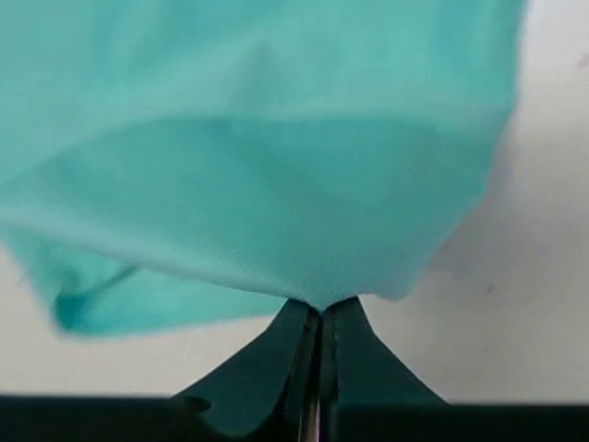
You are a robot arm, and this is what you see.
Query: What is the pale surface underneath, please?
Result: It is under the teal fabric.
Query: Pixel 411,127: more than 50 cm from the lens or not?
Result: nope
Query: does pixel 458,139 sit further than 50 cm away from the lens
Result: nope
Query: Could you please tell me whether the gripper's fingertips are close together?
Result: Yes, they are.
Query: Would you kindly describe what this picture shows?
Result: A dark two-fingered gripper at the bottom of the view meets the edge of a teal piece of fabric over a pale surface.
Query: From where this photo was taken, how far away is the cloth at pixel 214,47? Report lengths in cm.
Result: about 24.9 cm
